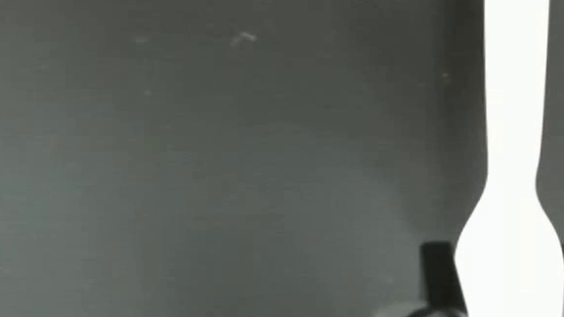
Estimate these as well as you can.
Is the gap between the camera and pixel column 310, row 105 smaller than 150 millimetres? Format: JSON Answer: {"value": false}
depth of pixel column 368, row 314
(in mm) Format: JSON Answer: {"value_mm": 239}
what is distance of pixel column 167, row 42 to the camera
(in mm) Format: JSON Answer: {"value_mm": 233}
